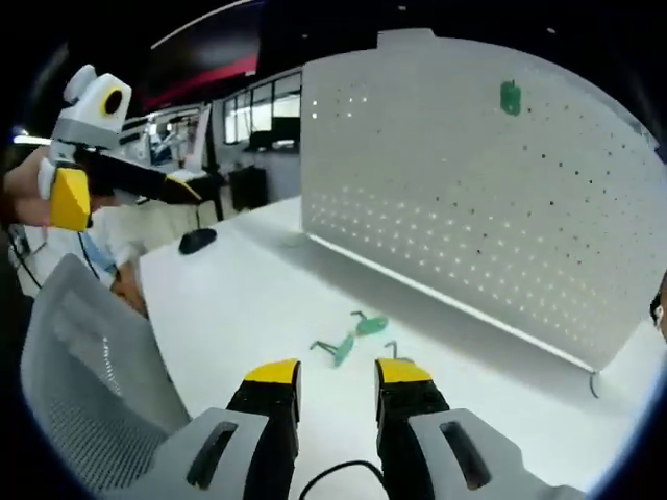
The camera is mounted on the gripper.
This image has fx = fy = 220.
Question: What's the depth to the point at (260, 229) in m? Use a full sentence.
Answer: The distance from the camera to the point at (260, 229) is 0.51 m.

Question: what depth is the point at (157, 350) at
Answer in m. Use a full sentence.
Answer: Measured from the camera, the point at (157, 350) is 0.21 m away.

Question: what is distance of the point at (297, 263) to the camera
Answer in m. Use a full sentence.
Answer: The point at (297, 263) has a depth from the camera of 0.40 m.

Question: i need the depth for the point at (342, 161)
Answer in m. Use a full sentence.
Answer: The point at (342, 161) is at a depth of 0.34 m.

Question: The point at (228, 246) and the point at (429, 339): which one is nearer to the camera? Use a full sentence.
Answer: Weighing the point at (228, 246) against the point at (429, 339) for camera distance, the nearer is the point at (429, 339).

